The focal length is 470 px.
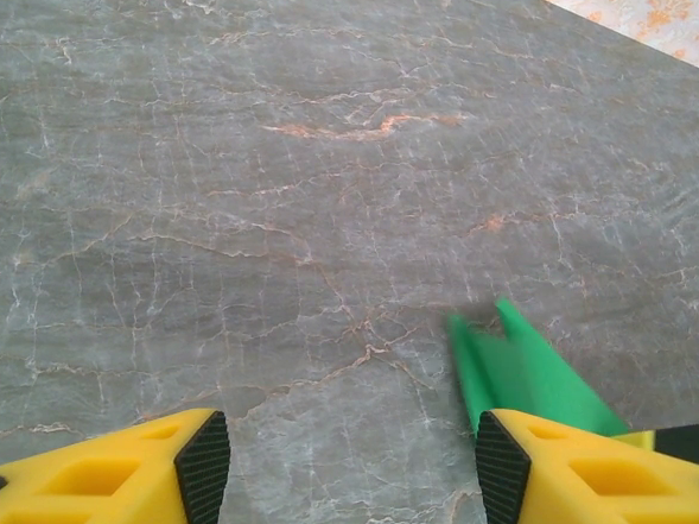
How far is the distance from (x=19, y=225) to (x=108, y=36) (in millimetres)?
151

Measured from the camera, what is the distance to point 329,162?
0.331 m

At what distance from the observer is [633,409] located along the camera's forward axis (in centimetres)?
33.0

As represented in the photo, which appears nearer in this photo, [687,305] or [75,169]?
[75,169]

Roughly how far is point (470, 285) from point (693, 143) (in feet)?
1.289

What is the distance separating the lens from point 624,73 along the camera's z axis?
540 millimetres

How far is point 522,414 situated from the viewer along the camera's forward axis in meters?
0.088

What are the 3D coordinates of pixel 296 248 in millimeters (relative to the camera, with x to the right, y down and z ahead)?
(-33, -8, 292)

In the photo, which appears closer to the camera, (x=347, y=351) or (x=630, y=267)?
(x=347, y=351)

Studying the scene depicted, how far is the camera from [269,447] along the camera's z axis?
23.8 centimetres

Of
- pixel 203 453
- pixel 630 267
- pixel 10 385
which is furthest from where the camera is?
pixel 630 267

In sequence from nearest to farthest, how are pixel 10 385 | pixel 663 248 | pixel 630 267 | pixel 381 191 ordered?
pixel 10 385
pixel 381 191
pixel 630 267
pixel 663 248

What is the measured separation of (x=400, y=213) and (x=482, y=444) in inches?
9.87

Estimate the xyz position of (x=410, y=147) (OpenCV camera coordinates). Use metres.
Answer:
(0.047, -0.089, 0.364)

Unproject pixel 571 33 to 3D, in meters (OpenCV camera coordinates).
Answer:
(0.257, -0.264, 0.536)

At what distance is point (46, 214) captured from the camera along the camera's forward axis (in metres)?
0.249

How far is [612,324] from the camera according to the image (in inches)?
14.12

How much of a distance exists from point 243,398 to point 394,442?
0.087 m

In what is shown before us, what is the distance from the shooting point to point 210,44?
13.39 inches

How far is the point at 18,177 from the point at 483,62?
0.397m

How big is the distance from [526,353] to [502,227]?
0.102 meters

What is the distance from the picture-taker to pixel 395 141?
14.26 inches

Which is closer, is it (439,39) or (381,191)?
(381,191)
